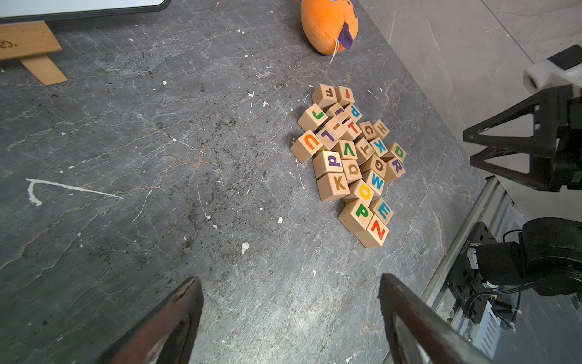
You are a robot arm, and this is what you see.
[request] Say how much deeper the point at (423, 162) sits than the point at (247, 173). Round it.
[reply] around 18 centimetres
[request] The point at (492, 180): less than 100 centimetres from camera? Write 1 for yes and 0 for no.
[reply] 1
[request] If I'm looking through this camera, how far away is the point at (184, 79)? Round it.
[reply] around 27 centimetres
